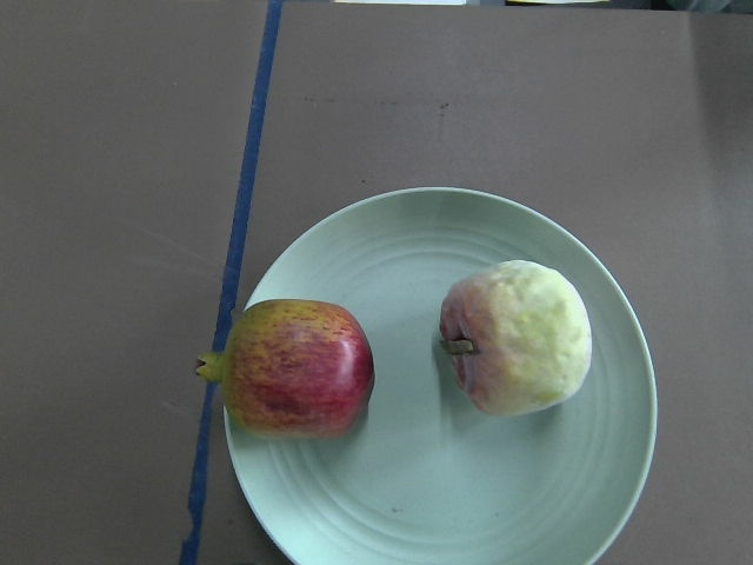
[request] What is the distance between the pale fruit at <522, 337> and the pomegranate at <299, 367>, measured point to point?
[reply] ~104 mm
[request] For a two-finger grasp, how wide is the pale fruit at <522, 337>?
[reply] ~71 mm
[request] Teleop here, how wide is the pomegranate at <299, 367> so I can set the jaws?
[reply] ~90 mm
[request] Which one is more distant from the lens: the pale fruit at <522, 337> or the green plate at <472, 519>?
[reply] the green plate
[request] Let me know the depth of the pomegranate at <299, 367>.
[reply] ~251 mm
